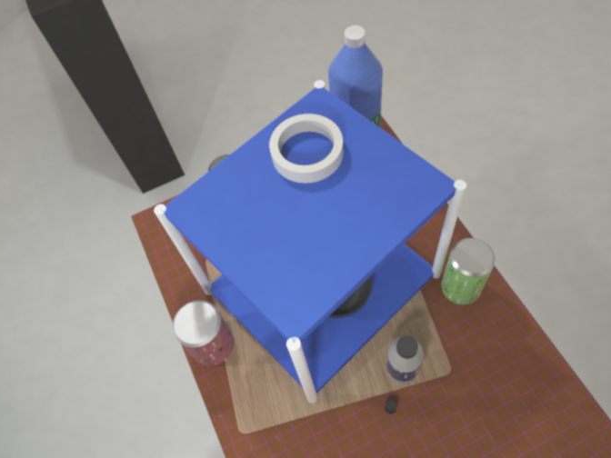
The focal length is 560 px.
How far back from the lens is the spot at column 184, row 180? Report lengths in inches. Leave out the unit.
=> 87.3
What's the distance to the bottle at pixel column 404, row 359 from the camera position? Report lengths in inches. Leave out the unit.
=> 31.7
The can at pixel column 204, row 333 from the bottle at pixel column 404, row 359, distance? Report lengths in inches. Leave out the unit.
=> 11.6
